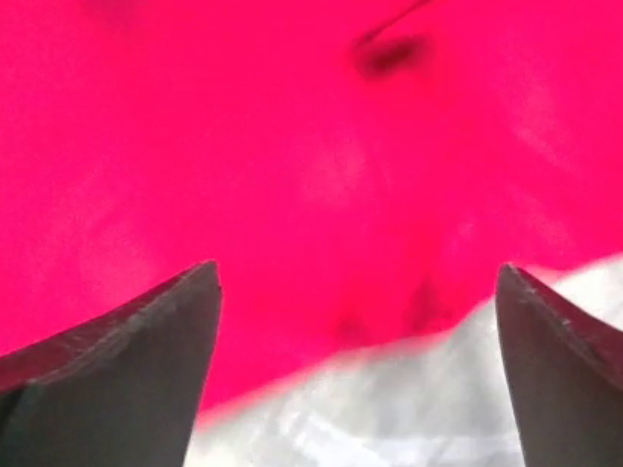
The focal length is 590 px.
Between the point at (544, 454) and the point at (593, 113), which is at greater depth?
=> point at (593, 113)
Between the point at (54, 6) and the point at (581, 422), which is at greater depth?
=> point at (54, 6)
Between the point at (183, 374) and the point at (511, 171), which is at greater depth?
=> point at (511, 171)
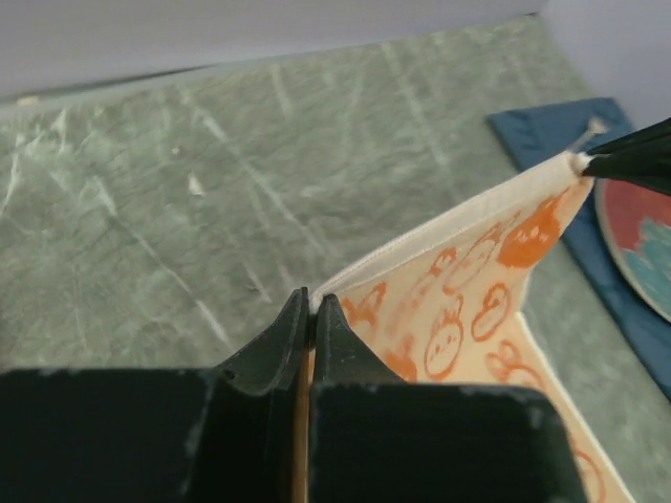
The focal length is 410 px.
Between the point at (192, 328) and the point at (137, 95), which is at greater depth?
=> point at (137, 95)
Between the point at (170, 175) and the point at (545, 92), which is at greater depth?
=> point at (545, 92)
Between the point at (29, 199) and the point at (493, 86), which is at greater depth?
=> point at (493, 86)
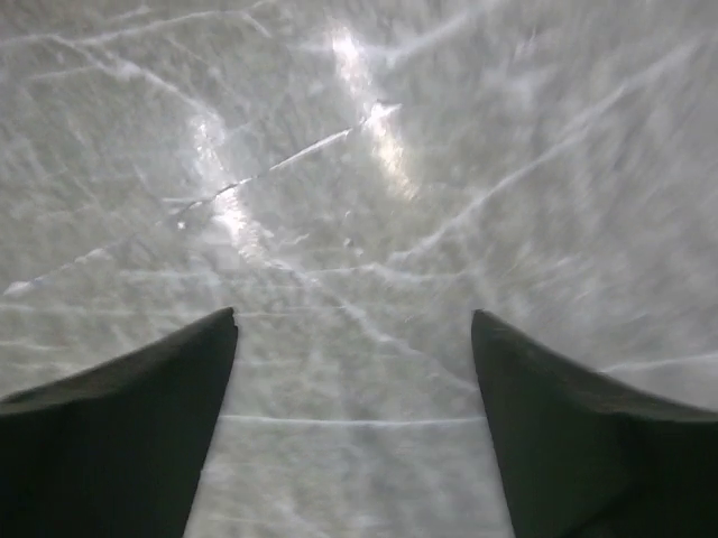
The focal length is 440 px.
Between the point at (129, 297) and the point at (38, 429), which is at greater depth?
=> point at (129, 297)
